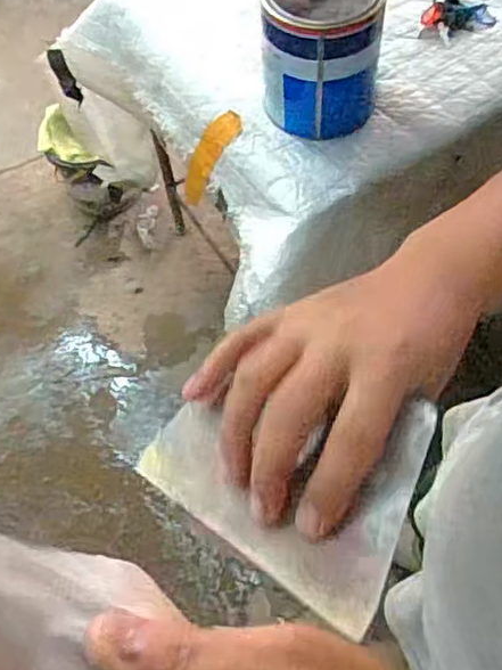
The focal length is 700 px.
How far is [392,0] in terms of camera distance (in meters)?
1.112

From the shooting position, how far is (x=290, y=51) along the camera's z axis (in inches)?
33.46

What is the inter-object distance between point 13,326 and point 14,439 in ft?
0.973

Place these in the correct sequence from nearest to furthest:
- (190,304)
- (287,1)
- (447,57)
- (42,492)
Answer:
(287,1), (447,57), (42,492), (190,304)

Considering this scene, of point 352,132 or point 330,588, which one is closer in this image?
point 330,588

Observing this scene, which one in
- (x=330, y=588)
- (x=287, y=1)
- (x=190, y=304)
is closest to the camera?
(x=330, y=588)

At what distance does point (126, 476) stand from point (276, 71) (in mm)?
954

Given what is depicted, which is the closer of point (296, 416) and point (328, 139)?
point (296, 416)

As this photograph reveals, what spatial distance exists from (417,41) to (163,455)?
925mm

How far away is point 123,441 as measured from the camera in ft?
5.201

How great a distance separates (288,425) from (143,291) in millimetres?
1486

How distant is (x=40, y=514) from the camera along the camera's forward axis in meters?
1.467

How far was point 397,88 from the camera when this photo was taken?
3.378 feet

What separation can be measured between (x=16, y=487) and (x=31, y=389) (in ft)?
0.781

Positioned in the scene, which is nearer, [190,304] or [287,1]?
[287,1]

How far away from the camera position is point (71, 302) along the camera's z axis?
68.74 inches

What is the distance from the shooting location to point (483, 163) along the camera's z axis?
101.5 centimetres

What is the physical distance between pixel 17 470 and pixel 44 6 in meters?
1.672

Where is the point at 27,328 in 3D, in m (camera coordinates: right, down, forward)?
(-0.545, -0.020, 1.725)

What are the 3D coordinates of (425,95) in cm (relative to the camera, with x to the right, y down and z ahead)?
(26.3, -36.1, 101.2)

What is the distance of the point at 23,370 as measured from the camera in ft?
5.473

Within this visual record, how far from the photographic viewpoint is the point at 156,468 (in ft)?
1.217

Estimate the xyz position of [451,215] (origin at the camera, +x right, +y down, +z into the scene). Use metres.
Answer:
(0.123, -0.073, 0.419)
